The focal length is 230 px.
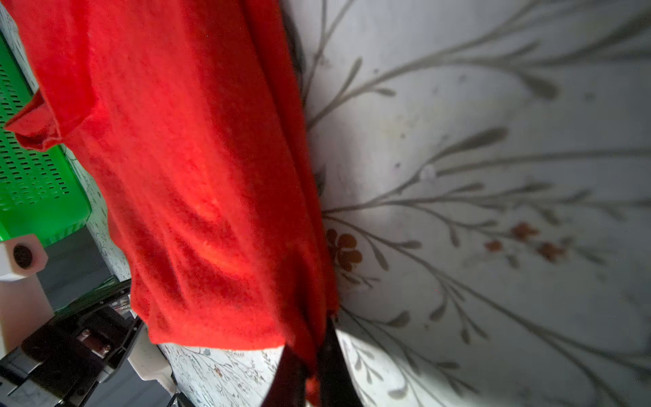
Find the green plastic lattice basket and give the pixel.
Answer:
(32, 183)

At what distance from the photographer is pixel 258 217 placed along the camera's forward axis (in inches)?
2.88

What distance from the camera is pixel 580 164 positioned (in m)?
0.04

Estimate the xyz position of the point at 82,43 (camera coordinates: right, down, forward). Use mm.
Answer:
(-107, -67, 105)

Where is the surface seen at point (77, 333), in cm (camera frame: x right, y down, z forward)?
(-19.7, 10.5, 18.9)

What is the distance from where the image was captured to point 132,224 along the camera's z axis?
6.07 inches

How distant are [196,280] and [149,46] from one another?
0.09m

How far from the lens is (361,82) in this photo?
5.7 centimetres

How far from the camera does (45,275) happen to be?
51.2cm

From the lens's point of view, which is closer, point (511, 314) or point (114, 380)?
point (511, 314)

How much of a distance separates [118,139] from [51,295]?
2.214ft

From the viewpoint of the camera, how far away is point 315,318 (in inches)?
3.15

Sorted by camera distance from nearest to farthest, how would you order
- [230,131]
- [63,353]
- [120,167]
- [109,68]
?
[230,131], [109,68], [120,167], [63,353]

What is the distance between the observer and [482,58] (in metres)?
0.04

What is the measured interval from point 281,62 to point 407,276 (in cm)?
6.9

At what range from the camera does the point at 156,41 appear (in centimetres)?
7.1

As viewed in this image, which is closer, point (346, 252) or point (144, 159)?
point (346, 252)
